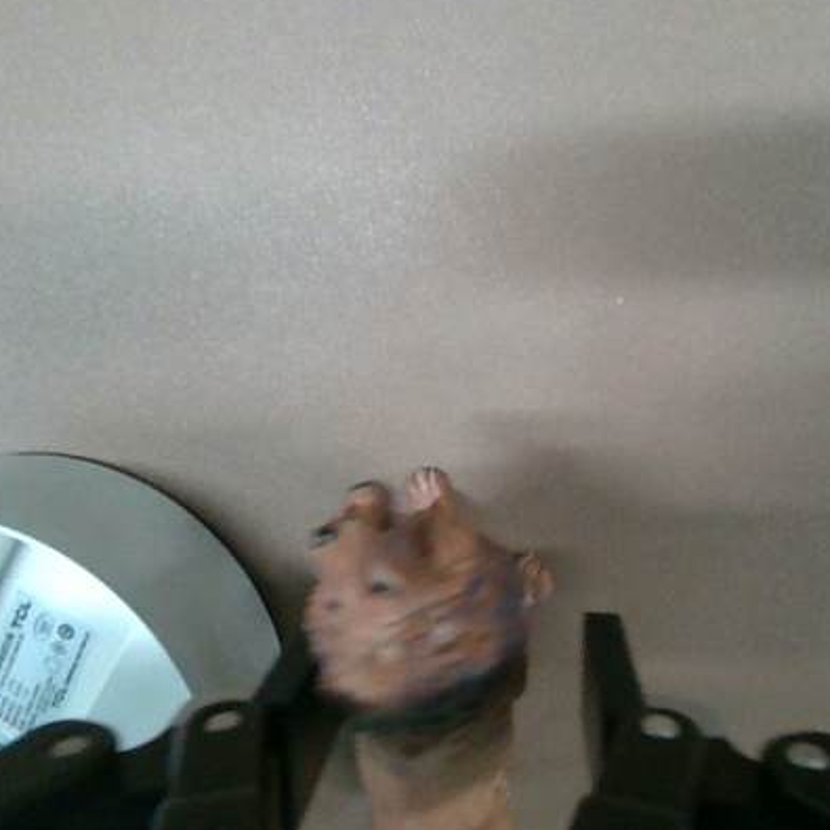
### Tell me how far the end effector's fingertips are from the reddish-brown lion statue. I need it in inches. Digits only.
2.2

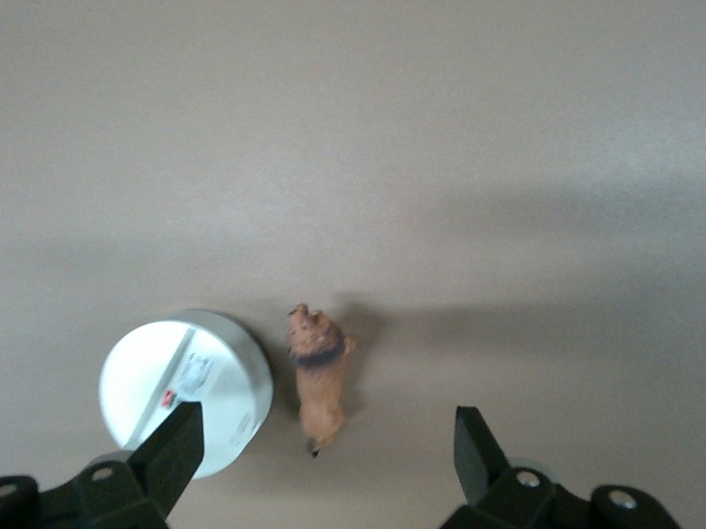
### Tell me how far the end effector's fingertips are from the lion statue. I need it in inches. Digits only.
3.4

